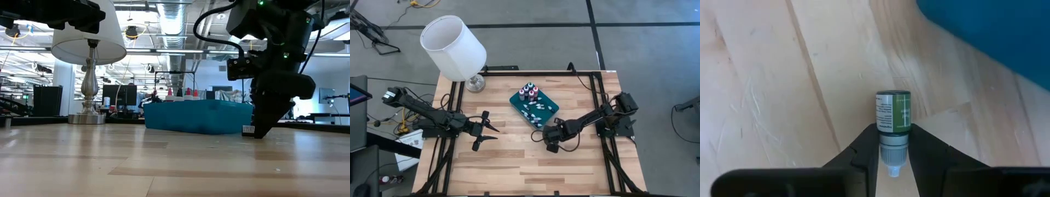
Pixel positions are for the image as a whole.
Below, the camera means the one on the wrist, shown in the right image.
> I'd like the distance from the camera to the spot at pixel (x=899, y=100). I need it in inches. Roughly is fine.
4 in
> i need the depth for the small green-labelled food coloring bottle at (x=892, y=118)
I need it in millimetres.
95 mm
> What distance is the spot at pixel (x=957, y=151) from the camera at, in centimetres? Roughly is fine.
7 cm
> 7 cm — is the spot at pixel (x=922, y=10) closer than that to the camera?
no
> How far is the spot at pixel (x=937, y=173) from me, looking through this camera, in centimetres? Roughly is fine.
6 cm
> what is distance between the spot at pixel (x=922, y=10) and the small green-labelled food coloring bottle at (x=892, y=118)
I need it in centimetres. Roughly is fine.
7 cm
